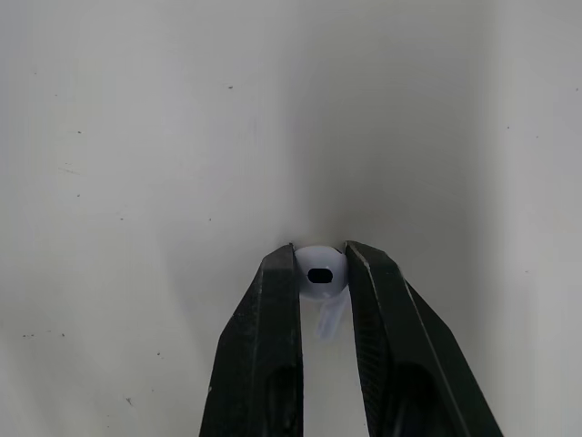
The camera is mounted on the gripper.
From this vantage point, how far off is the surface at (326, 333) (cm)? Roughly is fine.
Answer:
10
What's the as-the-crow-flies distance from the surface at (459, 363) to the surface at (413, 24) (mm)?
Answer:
75
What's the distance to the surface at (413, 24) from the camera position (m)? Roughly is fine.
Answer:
0.08
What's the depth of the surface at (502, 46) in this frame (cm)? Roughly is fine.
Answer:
9
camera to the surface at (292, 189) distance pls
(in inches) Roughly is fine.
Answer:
4
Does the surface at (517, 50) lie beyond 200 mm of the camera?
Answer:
No.
